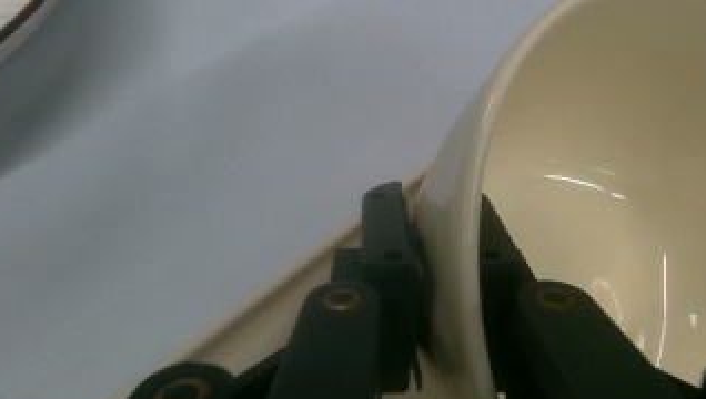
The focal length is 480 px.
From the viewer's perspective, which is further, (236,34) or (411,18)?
(411,18)

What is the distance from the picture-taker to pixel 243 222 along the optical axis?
134 mm

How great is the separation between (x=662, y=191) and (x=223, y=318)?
12.1cm

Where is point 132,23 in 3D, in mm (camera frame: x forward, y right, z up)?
(142, -64, 51)

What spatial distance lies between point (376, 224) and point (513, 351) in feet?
0.106

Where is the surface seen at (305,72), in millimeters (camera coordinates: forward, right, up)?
(155, -15, 41)

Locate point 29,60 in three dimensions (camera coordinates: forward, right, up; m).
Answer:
(0.130, -0.085, 0.037)

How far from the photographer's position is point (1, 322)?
0.365ft

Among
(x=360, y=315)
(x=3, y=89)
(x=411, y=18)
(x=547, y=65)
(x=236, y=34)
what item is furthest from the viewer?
(x=411, y=18)

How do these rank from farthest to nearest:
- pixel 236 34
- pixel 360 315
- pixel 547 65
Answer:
pixel 236 34 → pixel 547 65 → pixel 360 315

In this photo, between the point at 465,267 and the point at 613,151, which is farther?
the point at 613,151

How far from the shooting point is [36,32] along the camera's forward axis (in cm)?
13.2

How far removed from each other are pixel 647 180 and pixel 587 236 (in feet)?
0.073

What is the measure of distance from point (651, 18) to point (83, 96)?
138 millimetres

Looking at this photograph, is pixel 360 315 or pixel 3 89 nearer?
pixel 360 315

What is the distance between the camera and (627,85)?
0.110 m

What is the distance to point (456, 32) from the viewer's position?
18.0 cm

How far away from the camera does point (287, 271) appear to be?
125 mm

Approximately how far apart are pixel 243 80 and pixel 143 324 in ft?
0.243

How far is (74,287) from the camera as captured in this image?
0.118 metres

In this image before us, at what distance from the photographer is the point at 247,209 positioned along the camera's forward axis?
5.35 inches

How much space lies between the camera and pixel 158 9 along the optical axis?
145 millimetres
